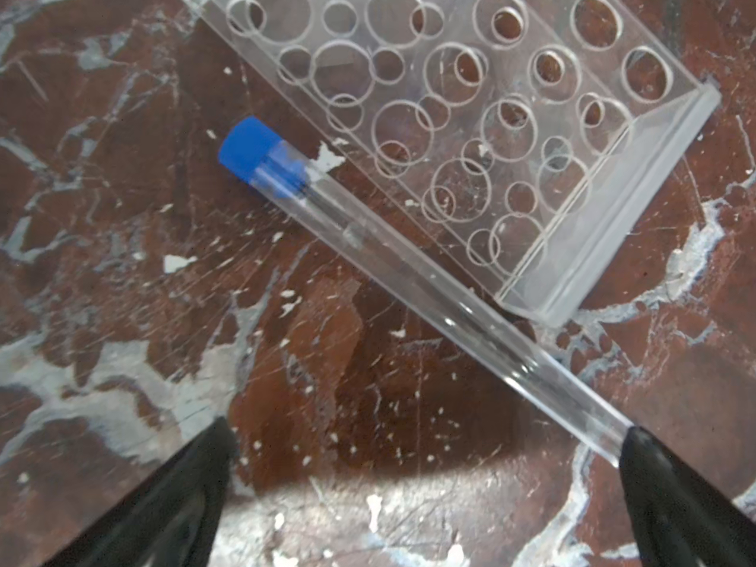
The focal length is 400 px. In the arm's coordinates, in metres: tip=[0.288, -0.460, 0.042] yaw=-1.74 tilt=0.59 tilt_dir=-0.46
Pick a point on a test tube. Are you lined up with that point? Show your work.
Test tube: pixel (256, 155)
Going straight down, the gripper lands at: (400, 410)
Gap right in the image ≈ -0.041 m
Gap up in the image ≈ 0.069 m
Image right, in the arm's axes = (cos(yaw), sin(yaw)) = (cos(-1.74), sin(-1.74)) = (-0.168, -0.986)
Image up, in the arm's axes = (-sin(yaw), cos(yaw)) = (0.986, -0.168)
Move = gap right · image right + gap up · image up = -0.041 · (-0.168, -0.986) + 0.069 · (0.986, -0.168) = (0.075, 0.029) m
New position = tip + move = (0.288, -0.460) + (0.075, 0.029) = (0.363, -0.431) m
Length of the move = √(0.075² + 0.029²) = 0.080 m
Lined up (within 0.02 m)? 0.080 ≥ 0.02, so no
